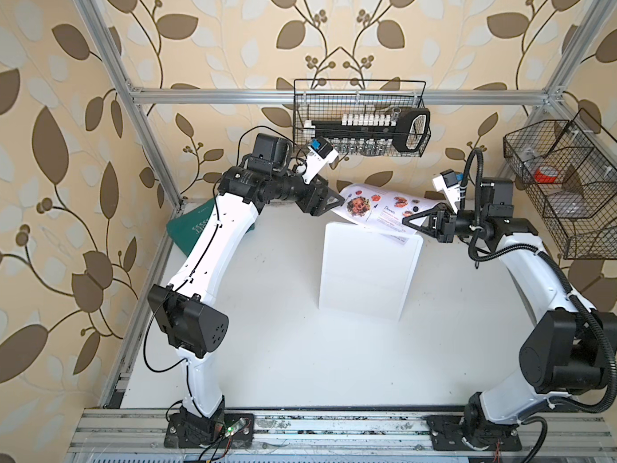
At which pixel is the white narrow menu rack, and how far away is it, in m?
(358, 261), 0.793 m
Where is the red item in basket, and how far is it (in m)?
(543, 174), 0.822 m
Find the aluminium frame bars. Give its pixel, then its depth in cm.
(552, 96), 90.5 cm
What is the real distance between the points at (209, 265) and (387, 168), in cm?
81.8
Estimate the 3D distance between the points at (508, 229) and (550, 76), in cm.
59.4
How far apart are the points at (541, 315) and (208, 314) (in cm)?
48.1
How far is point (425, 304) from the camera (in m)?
0.980
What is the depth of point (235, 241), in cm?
51.6
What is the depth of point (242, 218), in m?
0.534
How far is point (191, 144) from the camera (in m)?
1.078
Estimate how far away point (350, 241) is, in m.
0.774
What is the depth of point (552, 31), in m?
0.814
